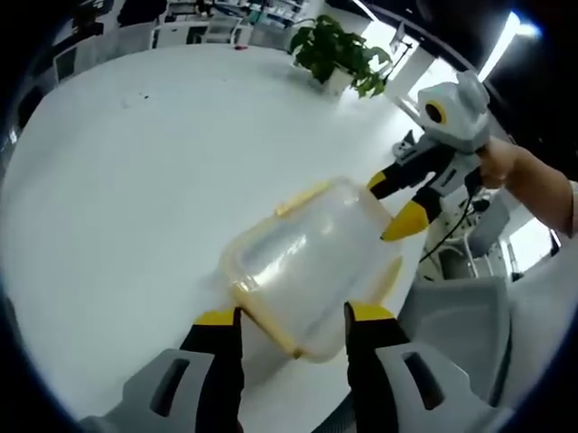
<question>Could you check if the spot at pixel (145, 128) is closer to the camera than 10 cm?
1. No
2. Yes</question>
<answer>1</answer>
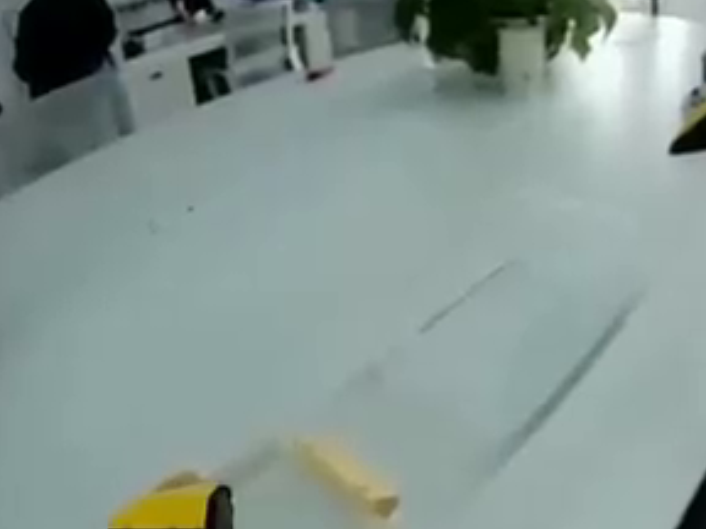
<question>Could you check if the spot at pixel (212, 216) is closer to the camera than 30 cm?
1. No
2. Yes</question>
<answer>1</answer>
